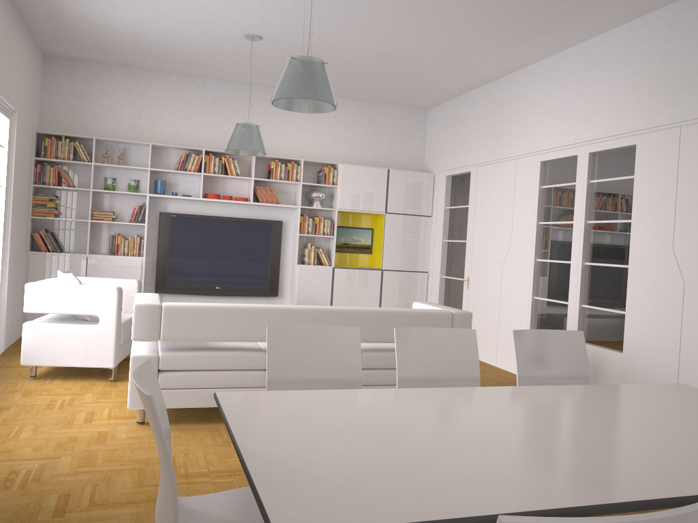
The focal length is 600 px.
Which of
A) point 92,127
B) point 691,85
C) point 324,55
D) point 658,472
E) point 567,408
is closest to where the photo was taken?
point 658,472

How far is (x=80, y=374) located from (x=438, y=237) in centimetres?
513

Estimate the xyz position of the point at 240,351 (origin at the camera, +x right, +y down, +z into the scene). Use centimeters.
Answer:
(-79, 74, 436)

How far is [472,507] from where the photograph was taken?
1.46 meters

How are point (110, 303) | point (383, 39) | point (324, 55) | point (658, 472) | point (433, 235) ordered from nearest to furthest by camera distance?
point (658, 472)
point (110, 303)
point (383, 39)
point (324, 55)
point (433, 235)

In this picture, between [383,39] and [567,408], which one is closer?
[567,408]

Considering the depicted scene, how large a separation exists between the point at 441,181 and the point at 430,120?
1096mm

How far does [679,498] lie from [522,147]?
5717 mm

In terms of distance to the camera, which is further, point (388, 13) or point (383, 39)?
point (383, 39)

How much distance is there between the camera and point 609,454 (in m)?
1.93

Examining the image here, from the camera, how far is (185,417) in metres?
4.42

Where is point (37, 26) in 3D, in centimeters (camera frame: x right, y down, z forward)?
(-339, -242, 656)

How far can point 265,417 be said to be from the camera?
6.87 ft

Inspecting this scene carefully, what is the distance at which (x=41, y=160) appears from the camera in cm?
743

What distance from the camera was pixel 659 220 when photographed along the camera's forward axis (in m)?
5.00

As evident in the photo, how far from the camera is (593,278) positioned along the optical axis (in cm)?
576

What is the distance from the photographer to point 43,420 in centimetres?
416

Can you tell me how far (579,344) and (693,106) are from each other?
2.54 m

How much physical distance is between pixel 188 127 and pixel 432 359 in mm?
6150

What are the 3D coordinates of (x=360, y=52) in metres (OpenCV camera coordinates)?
(0.13, -2.20, 6.76)

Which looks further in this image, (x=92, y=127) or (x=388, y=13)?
(x=92, y=127)

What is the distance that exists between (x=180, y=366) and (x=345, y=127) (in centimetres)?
552

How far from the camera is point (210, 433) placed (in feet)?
13.5
